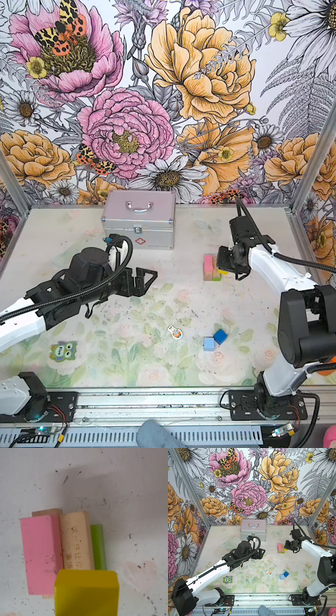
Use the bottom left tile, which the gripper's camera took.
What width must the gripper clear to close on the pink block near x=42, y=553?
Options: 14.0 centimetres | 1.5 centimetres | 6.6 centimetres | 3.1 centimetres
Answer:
3.1 centimetres
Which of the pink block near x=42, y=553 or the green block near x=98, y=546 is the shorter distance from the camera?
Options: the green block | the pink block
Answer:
the pink block
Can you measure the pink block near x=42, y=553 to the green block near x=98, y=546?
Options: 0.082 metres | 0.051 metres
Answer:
0.051 metres
